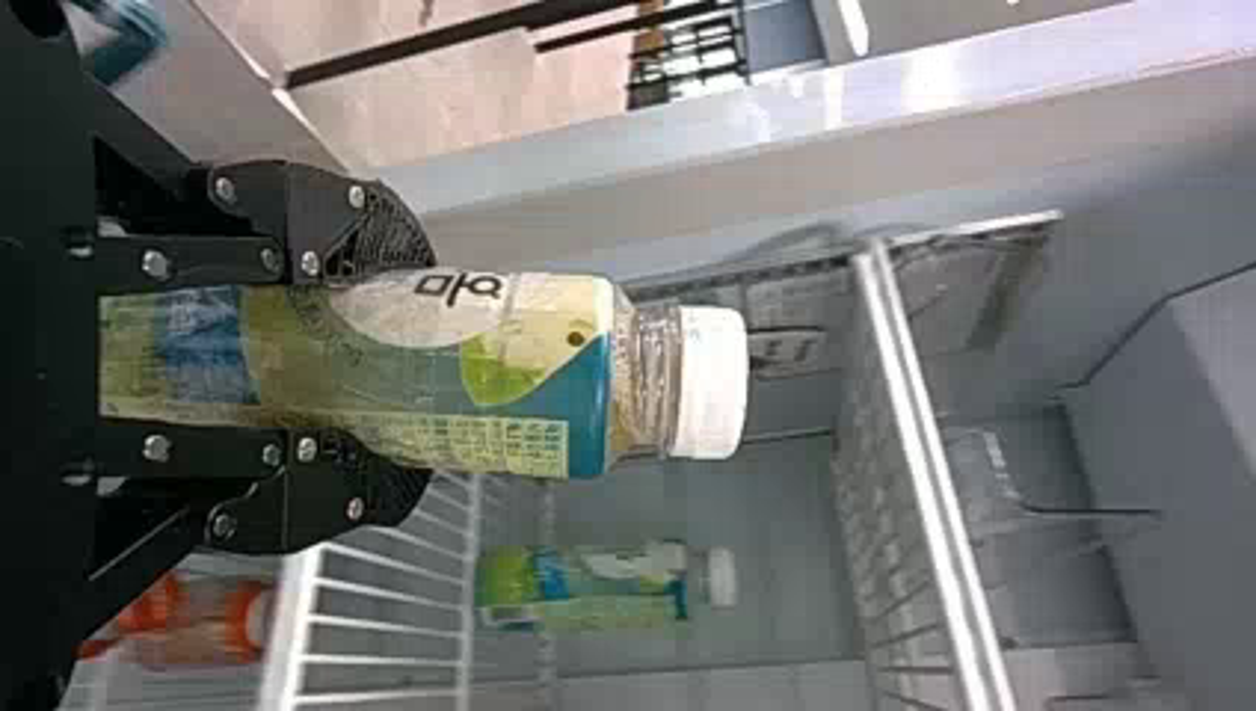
Next, the distance between the white cap seen at x=712, y=327 and the bottle seen at x=508, y=374.
Answer:
5.2 centimeters
how long is the white cap seen at x=712, y=327
Answer:
3.7 centimeters
Planning a pinch grasp on the white cap seen at x=712, y=327: how wide is it?
Answer:
1.6 centimeters
So how far away from us is the white cap seen at x=712, y=327 in this picture?
Answer:
16.3 centimeters
